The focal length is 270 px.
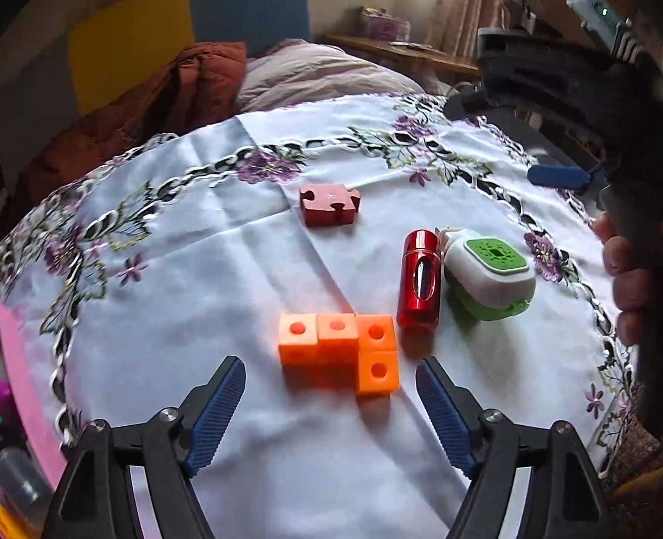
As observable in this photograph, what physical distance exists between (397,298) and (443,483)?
0.379 ft

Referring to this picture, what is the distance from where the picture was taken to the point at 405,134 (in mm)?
306

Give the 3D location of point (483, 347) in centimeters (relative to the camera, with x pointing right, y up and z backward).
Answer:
(9.7, -4.9, -15.1)

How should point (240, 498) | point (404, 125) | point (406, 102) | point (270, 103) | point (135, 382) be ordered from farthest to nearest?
1. point (270, 103)
2. point (406, 102)
3. point (404, 125)
4. point (135, 382)
5. point (240, 498)

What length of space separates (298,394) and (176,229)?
0.15 metres

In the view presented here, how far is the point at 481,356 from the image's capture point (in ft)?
0.48

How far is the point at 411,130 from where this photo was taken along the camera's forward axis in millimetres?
316

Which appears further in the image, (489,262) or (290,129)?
(290,129)

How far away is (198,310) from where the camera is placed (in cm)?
15.4

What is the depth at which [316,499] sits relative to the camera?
9.7cm

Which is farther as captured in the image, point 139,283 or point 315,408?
point 139,283

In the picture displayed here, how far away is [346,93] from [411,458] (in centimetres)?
53.3

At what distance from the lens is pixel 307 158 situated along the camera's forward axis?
0.26 m

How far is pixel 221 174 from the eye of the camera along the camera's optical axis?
0.23 meters

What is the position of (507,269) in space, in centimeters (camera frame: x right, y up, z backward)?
(9.8, 0.1, -13.0)

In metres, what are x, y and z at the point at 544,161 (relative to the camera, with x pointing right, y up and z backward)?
(0.374, 0.197, -0.348)

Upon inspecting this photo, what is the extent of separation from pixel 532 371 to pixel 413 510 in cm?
11.8

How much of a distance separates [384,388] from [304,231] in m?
0.12

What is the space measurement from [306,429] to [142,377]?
0.328 feet

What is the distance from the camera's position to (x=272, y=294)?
0.17 meters

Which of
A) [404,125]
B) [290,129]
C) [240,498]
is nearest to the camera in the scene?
[240,498]

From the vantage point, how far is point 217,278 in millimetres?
169
